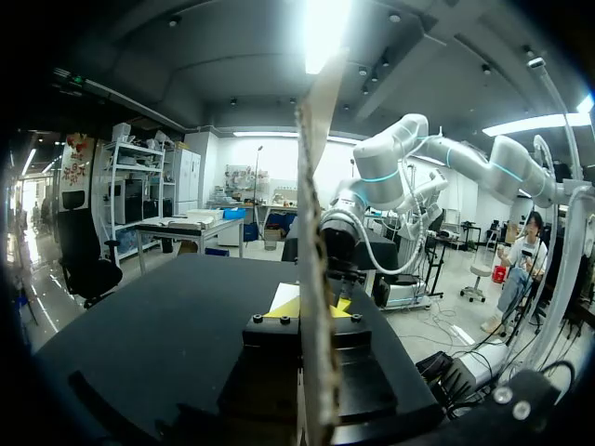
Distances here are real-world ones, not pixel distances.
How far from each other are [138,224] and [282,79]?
3.523 meters

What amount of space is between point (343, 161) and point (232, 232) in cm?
310.5

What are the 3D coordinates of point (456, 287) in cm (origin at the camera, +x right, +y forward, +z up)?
(207.9, 205.1, -80.3)

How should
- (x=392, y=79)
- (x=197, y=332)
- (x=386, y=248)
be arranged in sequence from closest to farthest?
(x=197, y=332)
(x=386, y=248)
(x=392, y=79)

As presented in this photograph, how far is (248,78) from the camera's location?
288.4cm

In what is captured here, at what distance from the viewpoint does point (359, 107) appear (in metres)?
3.449

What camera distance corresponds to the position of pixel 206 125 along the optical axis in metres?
3.817

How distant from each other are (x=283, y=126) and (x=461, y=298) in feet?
15.417

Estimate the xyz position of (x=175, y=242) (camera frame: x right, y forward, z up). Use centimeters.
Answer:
(-255.0, 319.3, -23.7)

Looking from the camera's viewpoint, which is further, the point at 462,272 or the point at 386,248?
the point at 462,272

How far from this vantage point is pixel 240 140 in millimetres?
4511

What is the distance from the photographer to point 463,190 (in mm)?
4055

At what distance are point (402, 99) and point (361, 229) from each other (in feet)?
14.211

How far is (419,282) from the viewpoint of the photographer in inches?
62.12

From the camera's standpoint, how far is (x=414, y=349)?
3.568 feet

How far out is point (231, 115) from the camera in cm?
397.1

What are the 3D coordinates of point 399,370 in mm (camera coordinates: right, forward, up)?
(153, 234, -232)

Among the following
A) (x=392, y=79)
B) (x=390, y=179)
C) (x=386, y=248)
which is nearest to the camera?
(x=390, y=179)

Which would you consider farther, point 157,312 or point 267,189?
point 267,189

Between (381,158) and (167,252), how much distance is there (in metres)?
3.415

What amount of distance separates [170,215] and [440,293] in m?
4.475

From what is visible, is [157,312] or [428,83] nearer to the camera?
[157,312]

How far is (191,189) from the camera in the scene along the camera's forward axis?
3.626 metres
